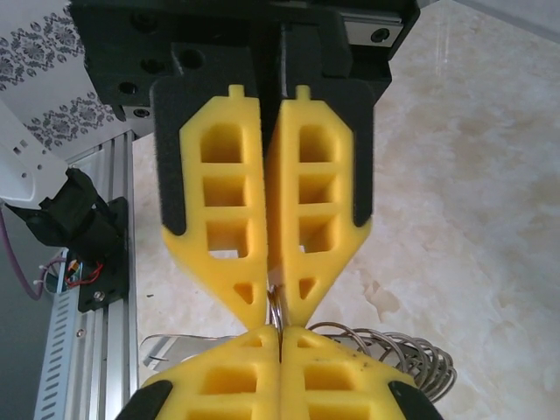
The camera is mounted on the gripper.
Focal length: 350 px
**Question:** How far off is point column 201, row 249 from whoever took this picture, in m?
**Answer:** about 0.084 m

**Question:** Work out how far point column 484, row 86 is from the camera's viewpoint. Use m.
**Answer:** about 0.502 m

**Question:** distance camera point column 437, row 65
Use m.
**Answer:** about 0.566 m

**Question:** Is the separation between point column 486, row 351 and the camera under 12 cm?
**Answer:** no

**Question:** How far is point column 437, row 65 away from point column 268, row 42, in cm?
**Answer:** about 57.5 cm

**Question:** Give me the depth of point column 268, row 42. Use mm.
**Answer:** about 95 mm

